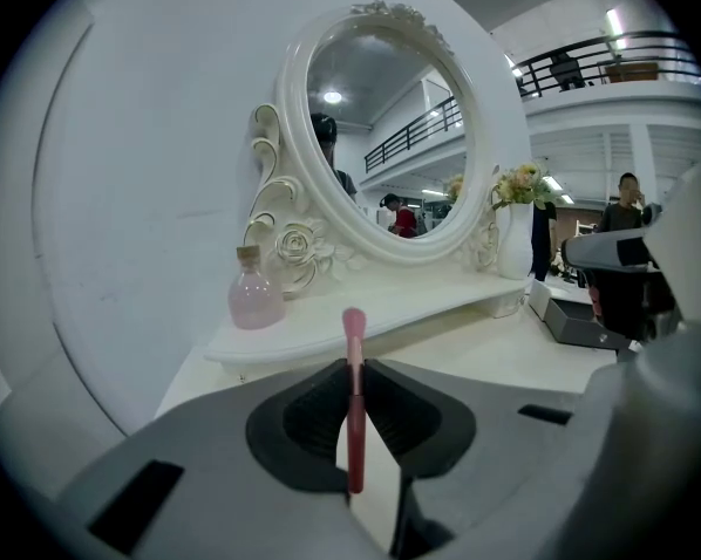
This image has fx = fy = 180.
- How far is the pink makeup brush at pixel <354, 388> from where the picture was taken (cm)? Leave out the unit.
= 10.0
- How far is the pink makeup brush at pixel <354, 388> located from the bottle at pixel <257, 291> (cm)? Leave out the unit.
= 17.2
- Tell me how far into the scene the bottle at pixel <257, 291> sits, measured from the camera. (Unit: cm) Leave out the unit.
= 21.0
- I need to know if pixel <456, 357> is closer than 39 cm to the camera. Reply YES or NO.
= YES.
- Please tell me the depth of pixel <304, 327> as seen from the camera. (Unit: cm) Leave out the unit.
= 21.7
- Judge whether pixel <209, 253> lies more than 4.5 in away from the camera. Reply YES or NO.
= YES.
